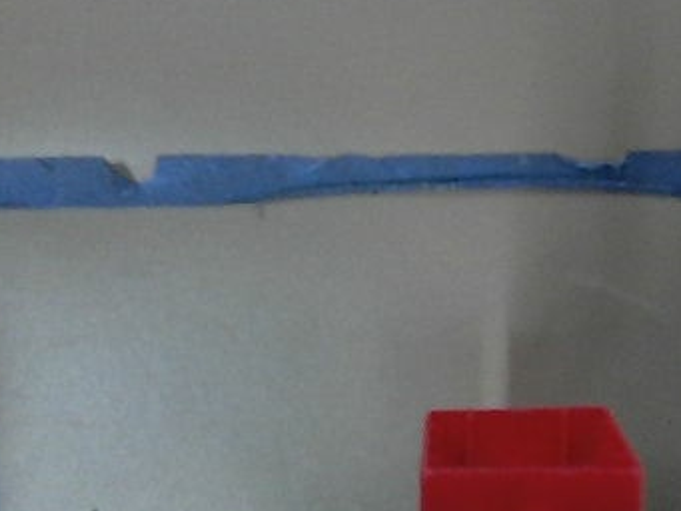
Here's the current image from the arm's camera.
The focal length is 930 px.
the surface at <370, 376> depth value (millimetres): 184
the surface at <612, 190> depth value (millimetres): 172
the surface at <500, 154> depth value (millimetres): 175
